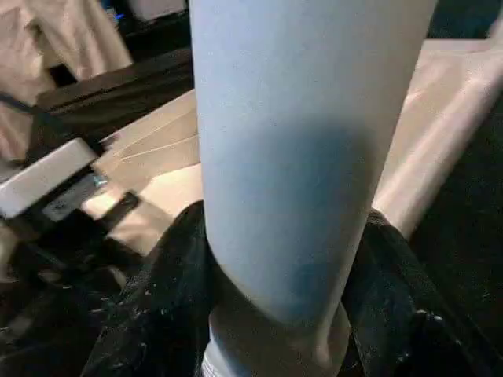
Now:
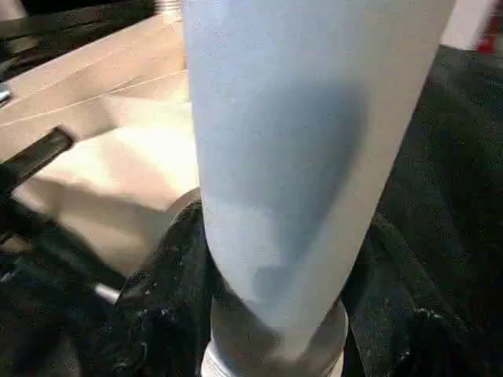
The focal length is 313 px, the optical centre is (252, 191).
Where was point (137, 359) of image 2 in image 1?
on the gripper
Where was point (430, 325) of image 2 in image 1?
on the gripper
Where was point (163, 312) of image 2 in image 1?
on the gripper
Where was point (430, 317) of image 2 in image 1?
on the gripper
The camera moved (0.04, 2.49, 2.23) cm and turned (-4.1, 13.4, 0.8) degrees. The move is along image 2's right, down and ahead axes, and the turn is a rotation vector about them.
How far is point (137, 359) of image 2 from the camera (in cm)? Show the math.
Match in image 1: it moves with the camera, so can't triangulate
Depth by eye ≈ 4.8 cm
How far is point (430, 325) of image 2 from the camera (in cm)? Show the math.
Match in image 1: it moves with the camera, so can't triangulate
Depth by eye ≈ 5.3 cm
